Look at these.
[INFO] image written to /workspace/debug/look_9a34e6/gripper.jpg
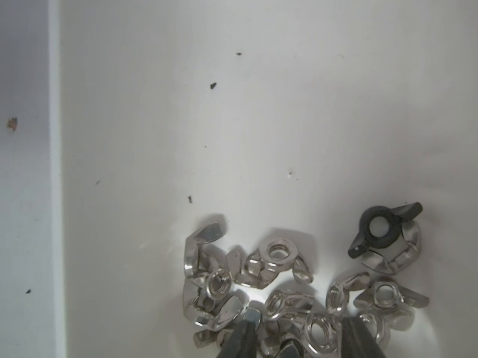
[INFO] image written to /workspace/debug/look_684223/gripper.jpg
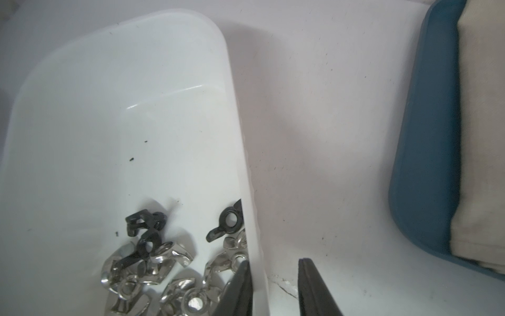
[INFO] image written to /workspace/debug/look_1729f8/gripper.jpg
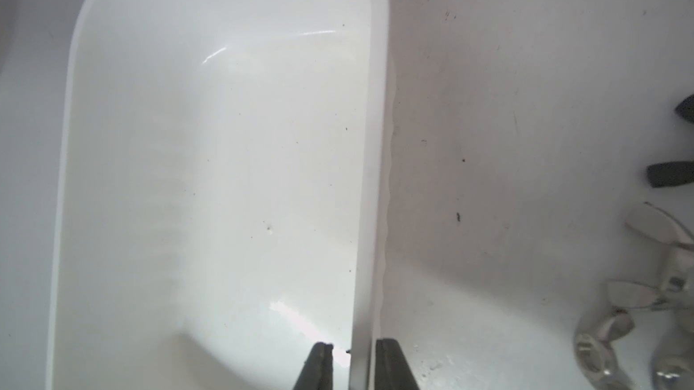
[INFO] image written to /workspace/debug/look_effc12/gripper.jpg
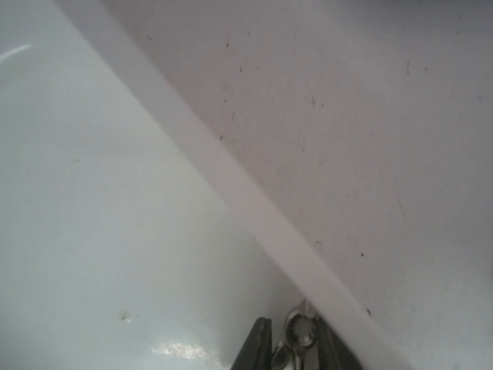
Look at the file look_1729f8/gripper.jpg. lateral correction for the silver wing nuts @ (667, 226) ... Right
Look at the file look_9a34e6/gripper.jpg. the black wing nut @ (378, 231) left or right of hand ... Right
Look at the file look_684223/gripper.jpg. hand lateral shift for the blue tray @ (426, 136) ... 13 cm to the right
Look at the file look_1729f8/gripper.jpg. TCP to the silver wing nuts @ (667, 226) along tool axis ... 3 cm
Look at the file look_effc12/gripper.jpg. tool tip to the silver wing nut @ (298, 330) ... 1 cm
